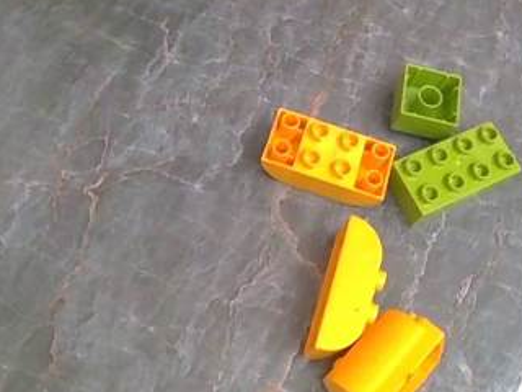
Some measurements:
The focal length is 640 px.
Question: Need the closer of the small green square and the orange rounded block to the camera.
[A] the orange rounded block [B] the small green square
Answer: A

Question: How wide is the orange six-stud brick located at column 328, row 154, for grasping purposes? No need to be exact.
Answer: 0.04 meters.

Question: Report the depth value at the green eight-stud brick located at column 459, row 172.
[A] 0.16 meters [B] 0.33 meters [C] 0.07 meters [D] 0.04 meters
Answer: B

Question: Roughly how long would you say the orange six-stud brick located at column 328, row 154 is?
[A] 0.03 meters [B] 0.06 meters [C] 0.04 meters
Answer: B

